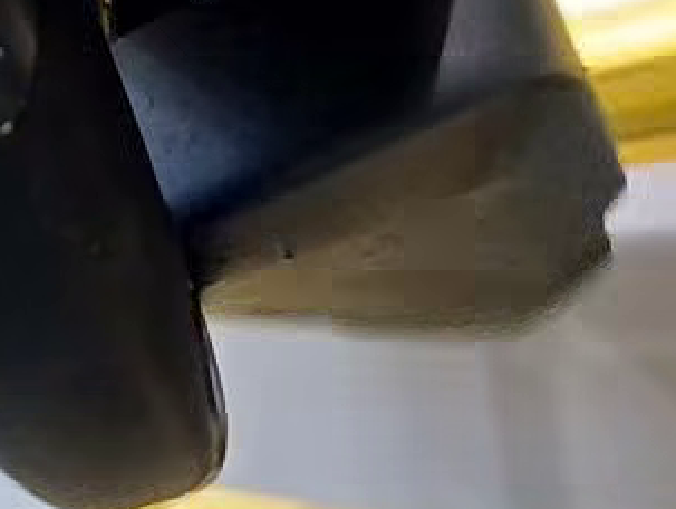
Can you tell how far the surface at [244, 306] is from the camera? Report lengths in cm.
The camera is 8.4 centimeters from the surface at [244, 306].

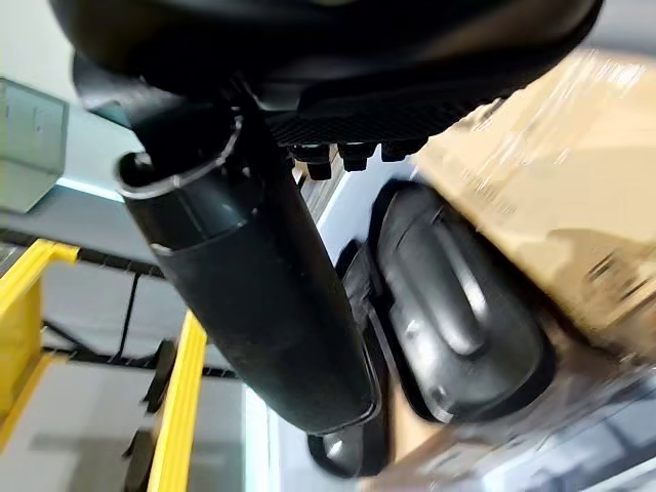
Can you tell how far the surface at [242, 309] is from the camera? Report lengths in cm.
The camera is 6.3 centimeters from the surface at [242, 309].

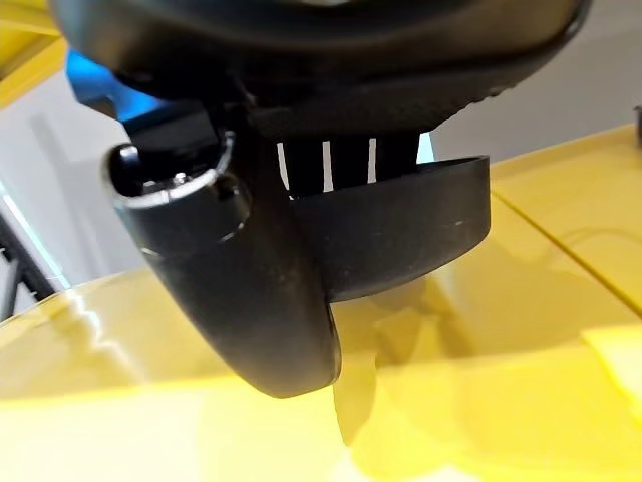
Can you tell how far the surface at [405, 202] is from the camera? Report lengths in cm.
The camera is 7.7 centimeters from the surface at [405, 202].

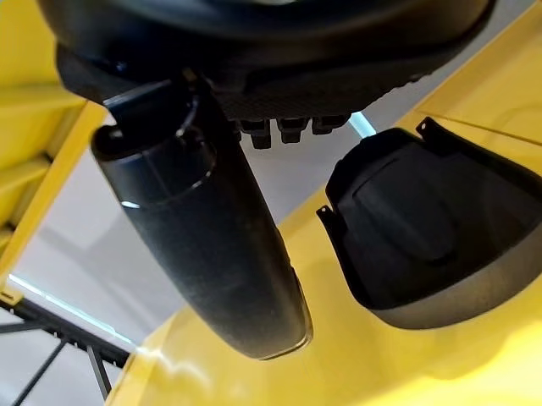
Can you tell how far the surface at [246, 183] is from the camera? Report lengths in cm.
The camera is 6.4 centimeters from the surface at [246, 183].

